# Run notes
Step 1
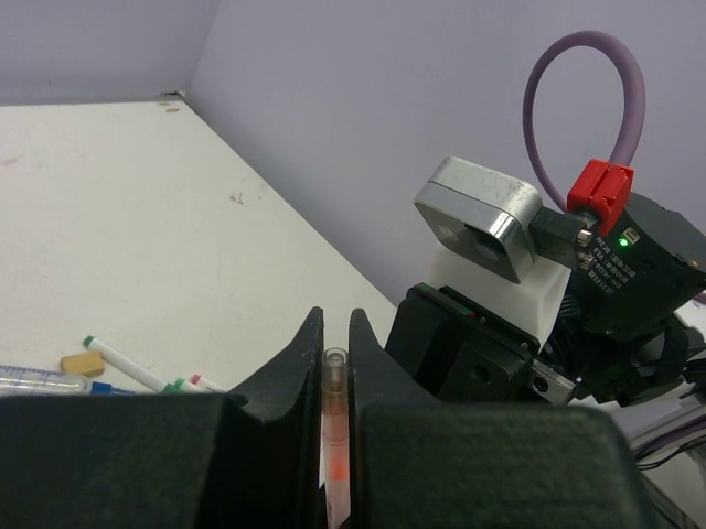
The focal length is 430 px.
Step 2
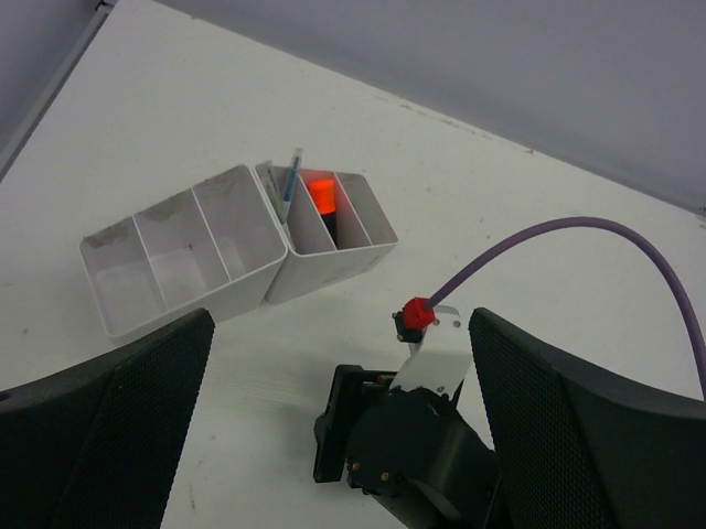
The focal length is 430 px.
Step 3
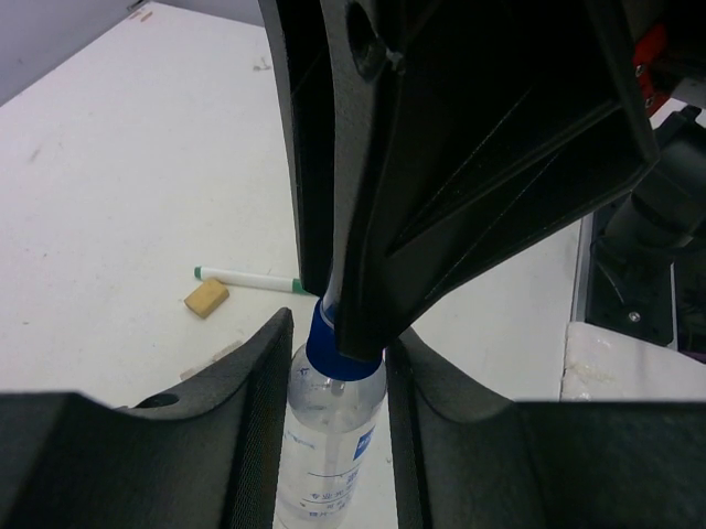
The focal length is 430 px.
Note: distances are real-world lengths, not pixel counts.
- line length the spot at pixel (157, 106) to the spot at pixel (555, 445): 615mm
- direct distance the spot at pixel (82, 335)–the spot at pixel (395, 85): 397mm
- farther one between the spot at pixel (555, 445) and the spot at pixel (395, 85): the spot at pixel (395, 85)
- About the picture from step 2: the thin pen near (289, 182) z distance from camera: 411mm
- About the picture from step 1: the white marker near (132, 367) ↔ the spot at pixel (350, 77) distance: 546mm
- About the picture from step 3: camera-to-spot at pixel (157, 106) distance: 542mm
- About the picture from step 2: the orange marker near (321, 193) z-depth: 436mm
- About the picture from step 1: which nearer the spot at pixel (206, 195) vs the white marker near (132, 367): the white marker near (132, 367)
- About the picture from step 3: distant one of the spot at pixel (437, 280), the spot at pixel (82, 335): the spot at pixel (82, 335)
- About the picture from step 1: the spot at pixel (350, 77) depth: 712mm
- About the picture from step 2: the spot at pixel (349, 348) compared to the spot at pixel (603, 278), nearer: the spot at pixel (349, 348)
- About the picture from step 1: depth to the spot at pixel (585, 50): 556mm
